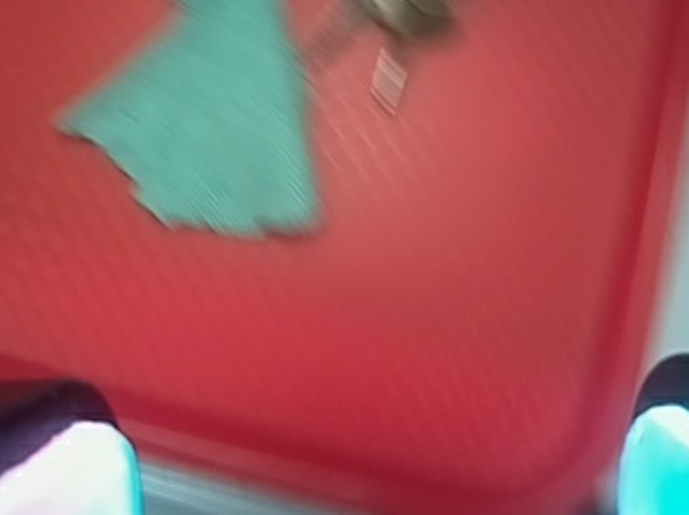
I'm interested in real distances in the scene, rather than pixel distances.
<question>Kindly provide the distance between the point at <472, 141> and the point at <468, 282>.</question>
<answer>Roughly 61mm.</answer>
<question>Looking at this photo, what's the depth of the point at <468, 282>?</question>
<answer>Roughly 287mm.</answer>
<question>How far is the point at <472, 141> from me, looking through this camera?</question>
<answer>It's 286mm away.</answer>
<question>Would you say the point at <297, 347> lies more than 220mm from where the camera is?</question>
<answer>Yes</answer>
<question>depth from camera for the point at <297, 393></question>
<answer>Roughly 284mm.</answer>
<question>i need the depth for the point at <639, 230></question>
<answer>283mm.</answer>
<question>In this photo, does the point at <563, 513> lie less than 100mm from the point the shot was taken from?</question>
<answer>No</answer>
